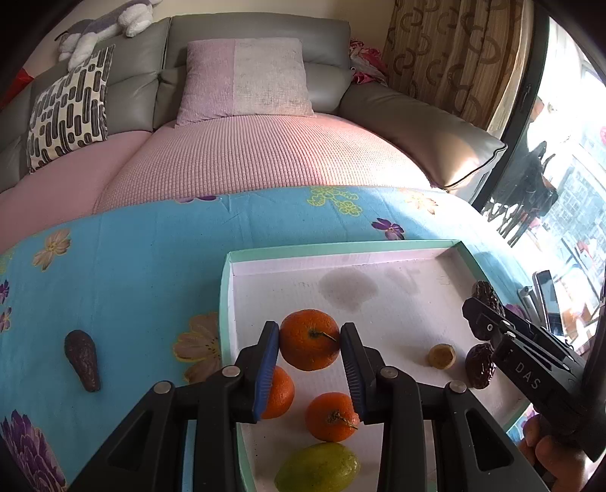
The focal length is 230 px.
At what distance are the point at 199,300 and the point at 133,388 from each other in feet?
0.336

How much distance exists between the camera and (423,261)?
27.0 cm

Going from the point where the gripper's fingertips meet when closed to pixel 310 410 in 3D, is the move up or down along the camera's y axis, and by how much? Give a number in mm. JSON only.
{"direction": "down", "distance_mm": 58}

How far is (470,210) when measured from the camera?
41.5 cm

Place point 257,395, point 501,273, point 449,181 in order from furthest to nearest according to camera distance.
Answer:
point 449,181 → point 501,273 → point 257,395

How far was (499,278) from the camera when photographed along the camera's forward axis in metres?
0.276

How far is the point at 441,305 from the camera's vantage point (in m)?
0.228

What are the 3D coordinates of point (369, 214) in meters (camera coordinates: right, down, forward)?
(0.088, -0.074, 0.314)

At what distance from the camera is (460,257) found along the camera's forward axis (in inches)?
10.58

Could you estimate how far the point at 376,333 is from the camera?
0.197 metres

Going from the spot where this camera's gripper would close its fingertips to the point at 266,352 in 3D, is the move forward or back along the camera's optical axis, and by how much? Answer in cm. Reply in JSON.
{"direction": "back", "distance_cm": 4.0}

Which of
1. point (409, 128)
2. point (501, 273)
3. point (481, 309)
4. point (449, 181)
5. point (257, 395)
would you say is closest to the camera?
point (257, 395)

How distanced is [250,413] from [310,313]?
0.071 m

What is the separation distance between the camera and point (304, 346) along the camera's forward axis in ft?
0.380

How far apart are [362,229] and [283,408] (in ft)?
0.754

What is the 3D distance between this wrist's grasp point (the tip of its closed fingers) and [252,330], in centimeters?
7.1

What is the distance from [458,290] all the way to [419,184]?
320 millimetres

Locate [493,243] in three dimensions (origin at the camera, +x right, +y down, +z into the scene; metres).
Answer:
(0.357, -0.044, 0.339)

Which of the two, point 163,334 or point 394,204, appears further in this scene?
point 394,204

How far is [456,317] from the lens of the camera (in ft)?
0.721

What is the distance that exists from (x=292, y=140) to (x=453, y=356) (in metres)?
0.461

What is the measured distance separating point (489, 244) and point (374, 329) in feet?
1.070

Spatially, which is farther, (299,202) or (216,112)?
(216,112)

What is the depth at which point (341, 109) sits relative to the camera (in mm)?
749

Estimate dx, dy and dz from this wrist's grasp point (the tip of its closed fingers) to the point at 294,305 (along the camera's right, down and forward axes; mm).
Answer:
(-11, 0, 74)

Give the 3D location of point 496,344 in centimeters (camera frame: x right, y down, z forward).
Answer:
(14.0, 5.8, 12.2)

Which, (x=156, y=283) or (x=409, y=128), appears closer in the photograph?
(x=156, y=283)
